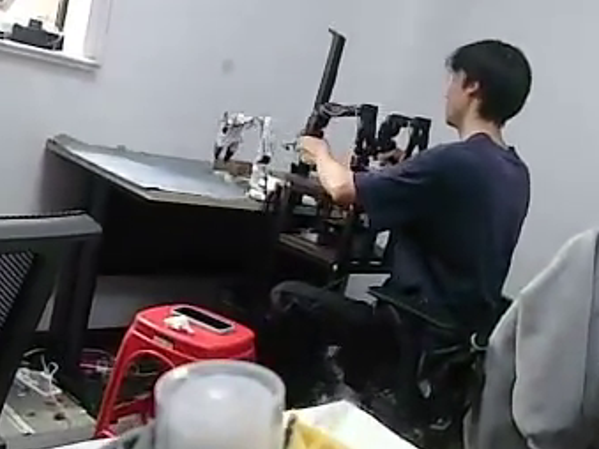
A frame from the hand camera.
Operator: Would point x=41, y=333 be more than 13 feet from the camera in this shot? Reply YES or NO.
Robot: NO.
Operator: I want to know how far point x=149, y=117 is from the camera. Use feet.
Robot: 8.5
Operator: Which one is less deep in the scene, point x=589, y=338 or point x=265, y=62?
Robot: point x=589, y=338
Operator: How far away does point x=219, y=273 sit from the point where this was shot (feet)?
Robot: 8.7
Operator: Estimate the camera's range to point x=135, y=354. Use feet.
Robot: 6.1
